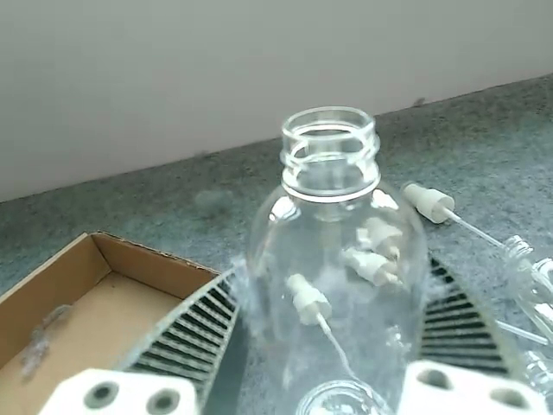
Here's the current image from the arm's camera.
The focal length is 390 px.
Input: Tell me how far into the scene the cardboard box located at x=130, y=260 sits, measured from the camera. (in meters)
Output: 0.293 m
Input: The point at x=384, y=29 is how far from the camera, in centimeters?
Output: 41.4 cm
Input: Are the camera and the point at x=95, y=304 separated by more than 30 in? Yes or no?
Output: no
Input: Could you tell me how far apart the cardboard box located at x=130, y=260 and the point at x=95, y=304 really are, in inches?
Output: 1.7 in
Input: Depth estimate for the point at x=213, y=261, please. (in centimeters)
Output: 31.2 cm
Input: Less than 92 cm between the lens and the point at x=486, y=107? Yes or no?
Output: yes
